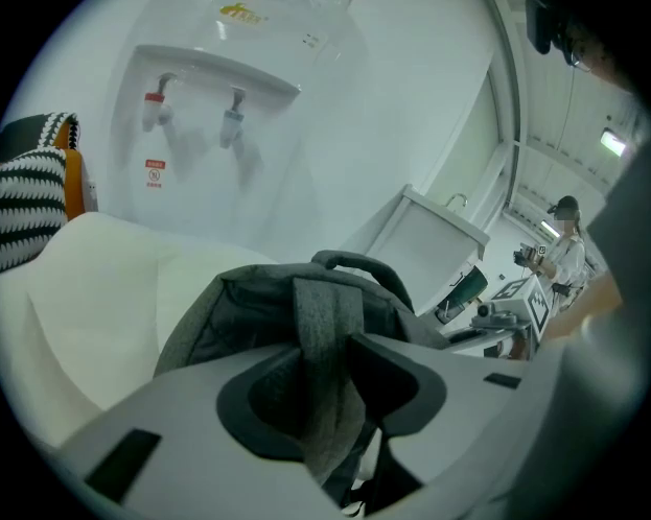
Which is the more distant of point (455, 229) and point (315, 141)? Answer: point (455, 229)
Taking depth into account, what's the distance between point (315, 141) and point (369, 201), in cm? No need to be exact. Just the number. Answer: 39
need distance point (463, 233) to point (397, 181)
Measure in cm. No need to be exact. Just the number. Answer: 42
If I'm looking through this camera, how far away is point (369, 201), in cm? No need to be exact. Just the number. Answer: 74
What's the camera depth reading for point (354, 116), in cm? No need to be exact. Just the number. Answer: 45
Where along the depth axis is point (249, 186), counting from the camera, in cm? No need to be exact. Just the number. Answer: 23
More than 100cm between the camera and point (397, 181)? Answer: nope
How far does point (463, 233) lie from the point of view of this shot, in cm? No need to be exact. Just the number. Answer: 57
